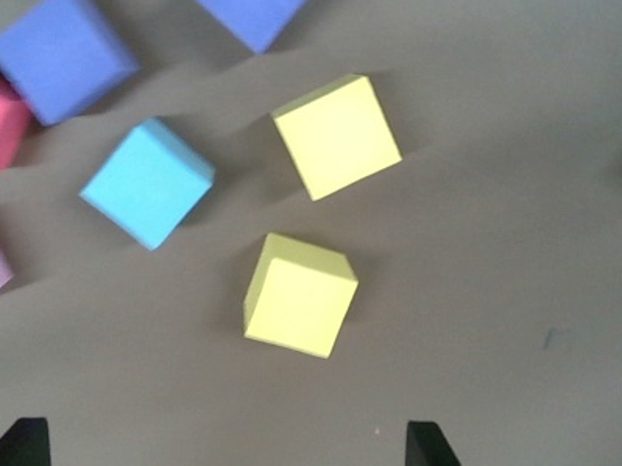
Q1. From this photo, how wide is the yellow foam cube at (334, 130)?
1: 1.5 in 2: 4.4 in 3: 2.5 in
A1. 3

